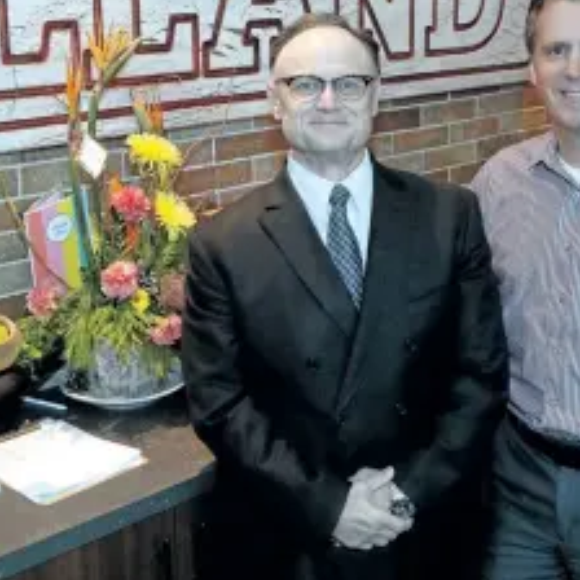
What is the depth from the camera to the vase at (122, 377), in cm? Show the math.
Opposite edges: (67, 372), (184, 383)
Real span across the view ≈ 24.7 cm
Apparent span = √((184 - 67)² + (383 - 372)²) = 118 px
Focal length ≈ 1030 px
Distance = focal length × real span / apparent span = 1030 × 24.7 / 118 = 215.6 cm
